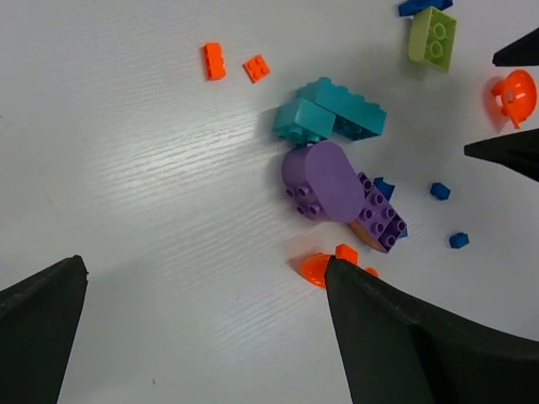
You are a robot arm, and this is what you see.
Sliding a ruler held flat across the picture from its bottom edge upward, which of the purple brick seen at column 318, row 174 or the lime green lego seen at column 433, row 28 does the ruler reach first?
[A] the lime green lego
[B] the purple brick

B

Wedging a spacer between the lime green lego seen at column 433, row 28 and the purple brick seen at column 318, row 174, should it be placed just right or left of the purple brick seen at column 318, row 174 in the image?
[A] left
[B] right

B

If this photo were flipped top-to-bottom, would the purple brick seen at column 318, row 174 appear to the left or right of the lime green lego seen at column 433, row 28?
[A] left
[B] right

A

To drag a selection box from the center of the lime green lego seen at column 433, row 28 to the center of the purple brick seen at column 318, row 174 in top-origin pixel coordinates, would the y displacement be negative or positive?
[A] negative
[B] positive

B

